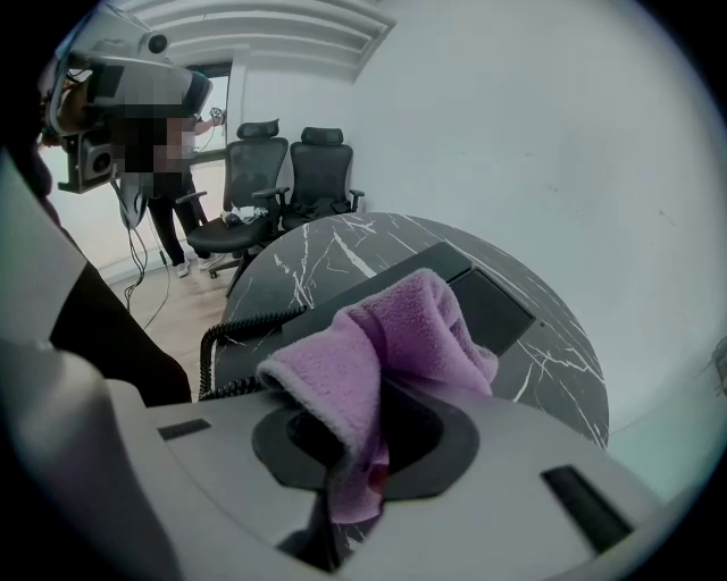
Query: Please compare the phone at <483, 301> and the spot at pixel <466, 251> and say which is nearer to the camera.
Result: the phone at <483, 301>
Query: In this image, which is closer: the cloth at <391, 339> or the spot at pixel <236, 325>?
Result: the cloth at <391, 339>
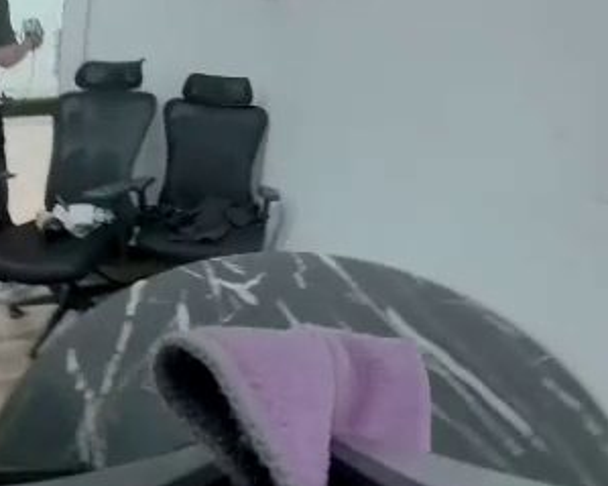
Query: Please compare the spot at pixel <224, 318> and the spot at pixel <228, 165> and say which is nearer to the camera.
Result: the spot at pixel <224, 318>
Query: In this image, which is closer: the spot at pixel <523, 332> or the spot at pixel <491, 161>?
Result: the spot at pixel <523, 332>
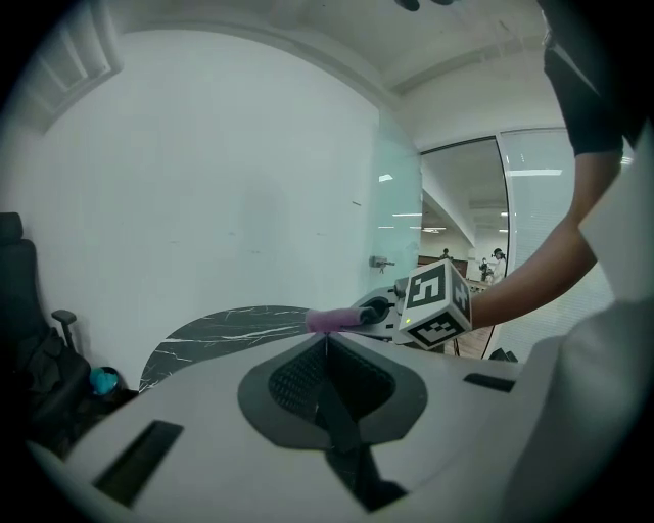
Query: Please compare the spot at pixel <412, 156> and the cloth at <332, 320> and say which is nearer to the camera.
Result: the cloth at <332, 320>
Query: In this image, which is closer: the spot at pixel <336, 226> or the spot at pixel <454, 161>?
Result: the spot at pixel <336, 226>
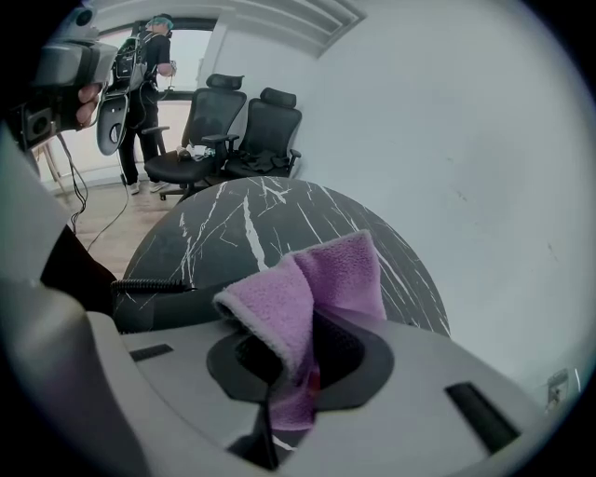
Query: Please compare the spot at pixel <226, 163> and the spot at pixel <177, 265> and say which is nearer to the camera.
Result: the spot at pixel <177, 265>
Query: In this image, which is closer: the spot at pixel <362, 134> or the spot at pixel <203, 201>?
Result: the spot at pixel <203, 201>
